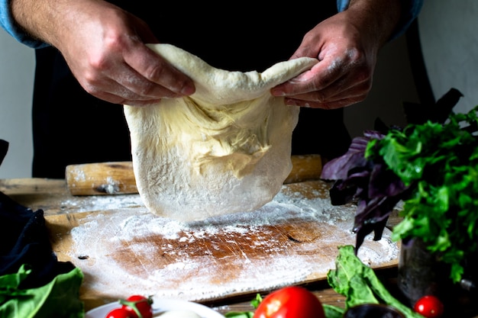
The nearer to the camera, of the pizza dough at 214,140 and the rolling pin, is the pizza dough.
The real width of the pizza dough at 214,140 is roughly 19.8 centimeters.
